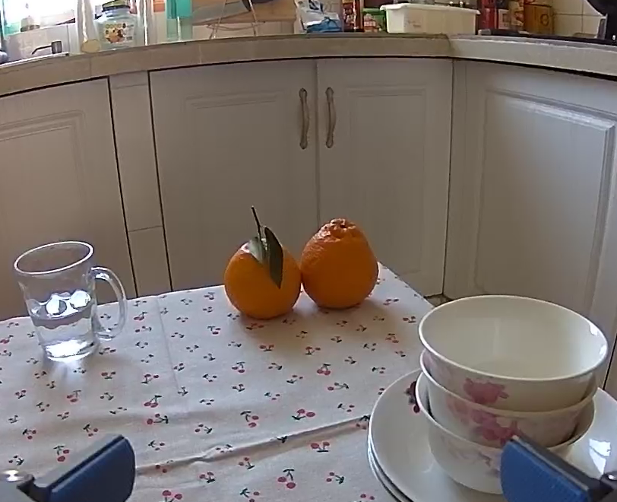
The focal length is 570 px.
Q1. What's the camera's distance to the spot at (x=280, y=23) in centimeters?
A1. 158.5 centimetres

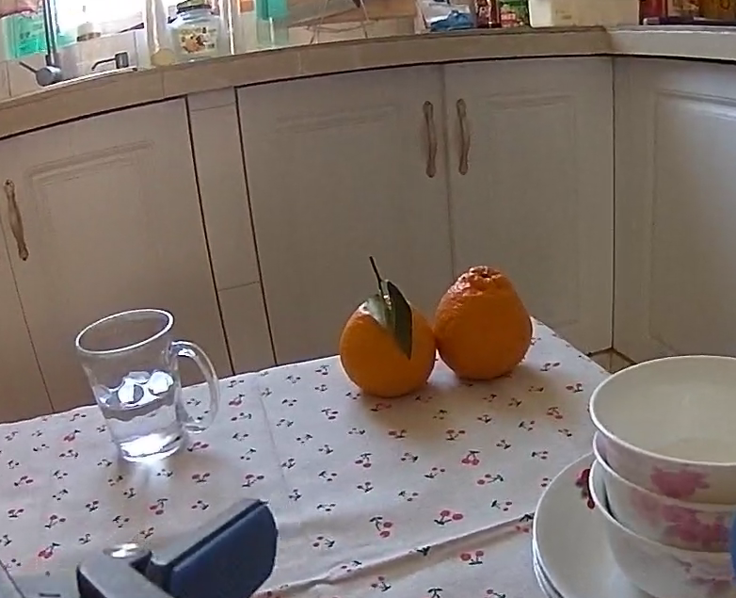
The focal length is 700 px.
Q2. What's the camera's distance to the spot at (x=458, y=188) in centimeters?
A2. 133.2 centimetres

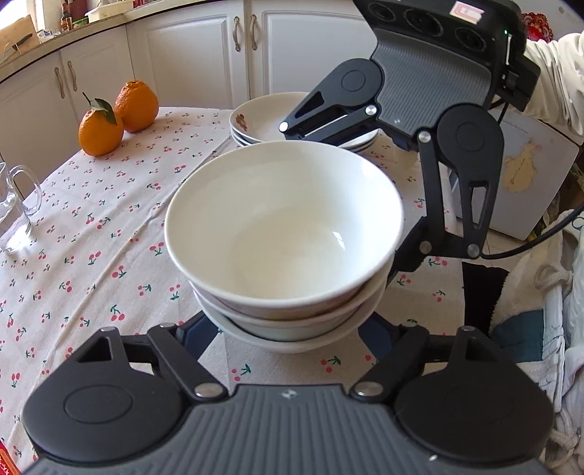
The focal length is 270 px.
Q3. What's the camera's distance to the spot at (x=214, y=31) in centimeters?
A3. 75.0 centimetres

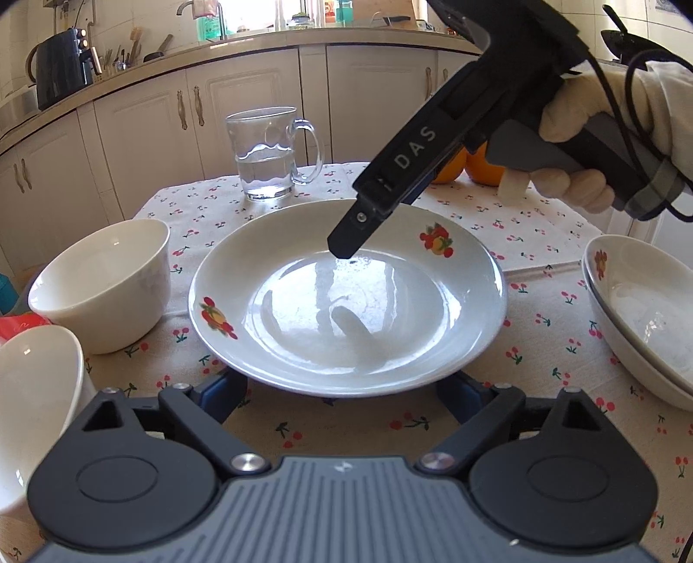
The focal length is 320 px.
Q4. What's the camera's distance to the spot at (x=430, y=524) in centimeters?
A4. 4.3 centimetres

